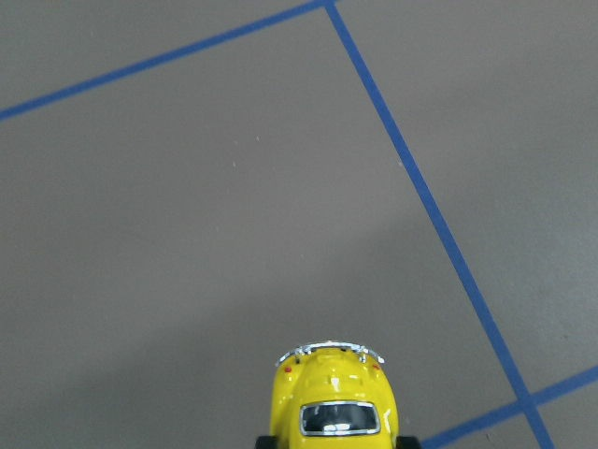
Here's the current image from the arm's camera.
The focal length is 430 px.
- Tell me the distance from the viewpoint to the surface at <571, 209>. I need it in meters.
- ~0.365 m
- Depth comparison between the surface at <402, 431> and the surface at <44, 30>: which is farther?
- the surface at <44, 30>
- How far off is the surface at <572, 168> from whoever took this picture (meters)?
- ~0.372 m
